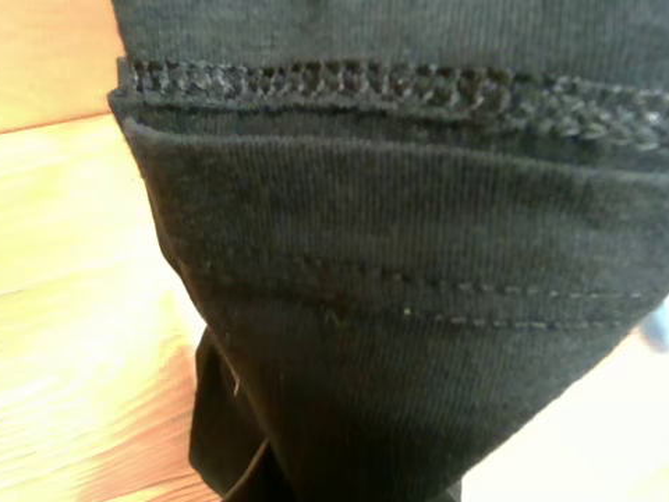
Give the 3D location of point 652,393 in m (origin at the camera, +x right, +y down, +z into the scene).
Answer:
(0.290, 0.130, 0.404)

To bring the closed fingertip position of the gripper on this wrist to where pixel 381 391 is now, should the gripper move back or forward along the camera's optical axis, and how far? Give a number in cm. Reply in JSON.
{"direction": "back", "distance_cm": 3.8}

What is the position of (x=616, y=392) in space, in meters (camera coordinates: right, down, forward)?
(0.276, 0.138, 0.435)

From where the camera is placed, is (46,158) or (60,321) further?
(46,158)

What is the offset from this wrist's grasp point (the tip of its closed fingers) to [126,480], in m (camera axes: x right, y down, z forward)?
(-0.188, 0.172, 0.311)

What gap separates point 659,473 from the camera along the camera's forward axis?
47.6cm

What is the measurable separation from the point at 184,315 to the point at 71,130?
0.233 metres

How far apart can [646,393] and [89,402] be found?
20.24 inches

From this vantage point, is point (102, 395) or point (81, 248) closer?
point (102, 395)

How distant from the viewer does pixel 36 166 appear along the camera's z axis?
464mm

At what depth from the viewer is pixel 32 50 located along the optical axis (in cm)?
37.9

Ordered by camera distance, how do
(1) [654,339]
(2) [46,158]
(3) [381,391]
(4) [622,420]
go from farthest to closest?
(2) [46,158] > (4) [622,420] > (1) [654,339] > (3) [381,391]

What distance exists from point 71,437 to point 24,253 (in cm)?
18.2

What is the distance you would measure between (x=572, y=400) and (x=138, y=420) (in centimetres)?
43.3

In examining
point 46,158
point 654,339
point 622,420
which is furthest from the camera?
point 46,158

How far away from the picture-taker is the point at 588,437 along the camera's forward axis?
1.512ft

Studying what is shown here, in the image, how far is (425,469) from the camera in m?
0.060

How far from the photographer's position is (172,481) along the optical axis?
41.1 cm

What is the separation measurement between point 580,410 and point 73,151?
0.595m

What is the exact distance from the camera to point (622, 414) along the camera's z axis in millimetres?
430

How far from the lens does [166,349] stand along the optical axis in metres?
0.439

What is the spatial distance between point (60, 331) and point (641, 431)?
1.822 feet

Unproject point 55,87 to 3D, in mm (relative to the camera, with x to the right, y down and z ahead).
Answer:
(-263, -154, 427)

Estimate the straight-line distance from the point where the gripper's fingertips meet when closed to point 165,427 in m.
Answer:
0.385

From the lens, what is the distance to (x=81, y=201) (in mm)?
462

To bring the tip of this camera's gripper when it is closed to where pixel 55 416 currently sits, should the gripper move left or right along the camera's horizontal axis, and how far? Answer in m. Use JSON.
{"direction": "left", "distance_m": 0.255}

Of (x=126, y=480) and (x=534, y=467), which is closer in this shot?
(x=126, y=480)
